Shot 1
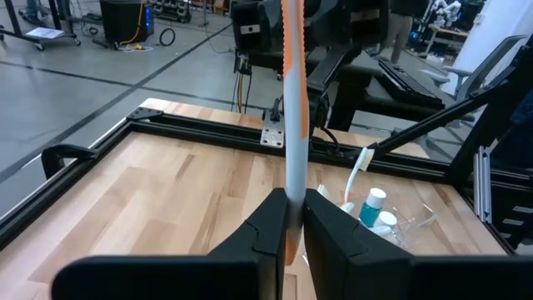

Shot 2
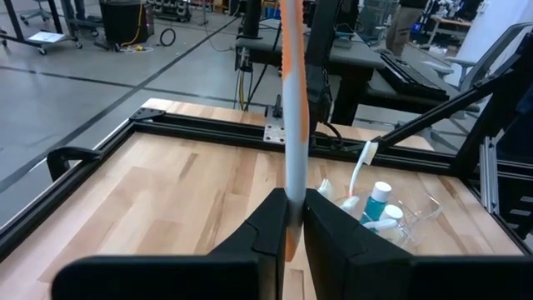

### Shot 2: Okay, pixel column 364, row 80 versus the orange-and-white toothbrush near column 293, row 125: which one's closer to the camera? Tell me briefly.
The orange-and-white toothbrush near column 293, row 125 is closest.

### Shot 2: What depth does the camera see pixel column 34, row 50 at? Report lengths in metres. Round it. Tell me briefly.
Close to 3.31 m.

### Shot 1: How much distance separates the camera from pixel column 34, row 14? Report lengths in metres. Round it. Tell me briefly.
The camera is 3.60 m from pixel column 34, row 14.

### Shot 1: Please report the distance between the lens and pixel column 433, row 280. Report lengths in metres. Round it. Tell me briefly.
0.04 m from the camera.

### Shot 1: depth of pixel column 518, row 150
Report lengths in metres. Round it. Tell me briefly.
The depth is 1.27 m.

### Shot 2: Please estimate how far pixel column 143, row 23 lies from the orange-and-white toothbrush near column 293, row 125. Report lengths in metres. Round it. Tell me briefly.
Somewhere around 4.52 m.

